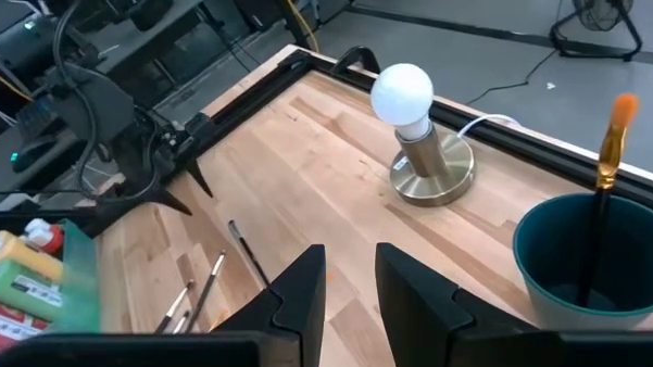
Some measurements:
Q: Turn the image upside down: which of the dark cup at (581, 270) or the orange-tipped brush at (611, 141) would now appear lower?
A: the orange-tipped brush
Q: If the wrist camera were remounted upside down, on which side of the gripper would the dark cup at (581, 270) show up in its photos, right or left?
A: left
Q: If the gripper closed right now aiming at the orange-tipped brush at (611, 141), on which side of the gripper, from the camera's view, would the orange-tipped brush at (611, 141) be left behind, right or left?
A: right
